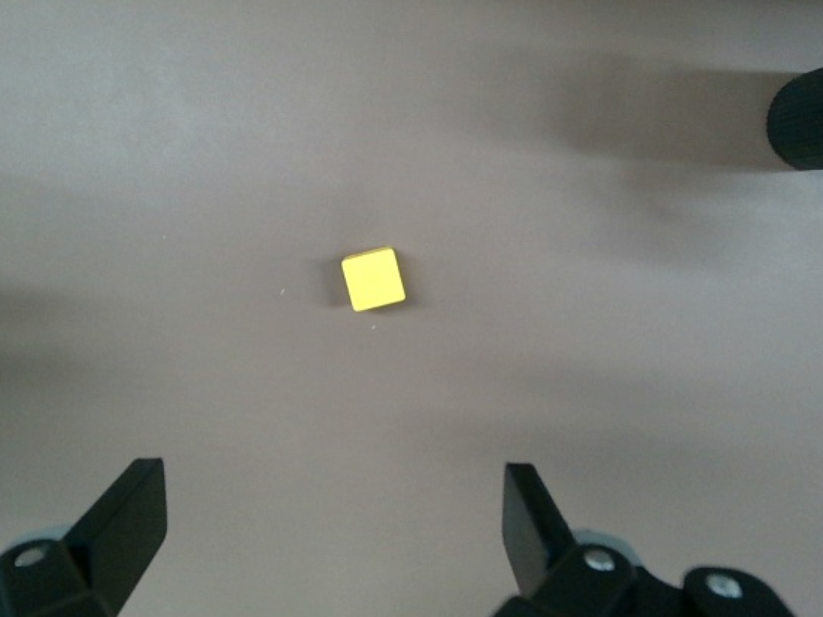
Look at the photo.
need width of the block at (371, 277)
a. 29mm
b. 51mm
b.
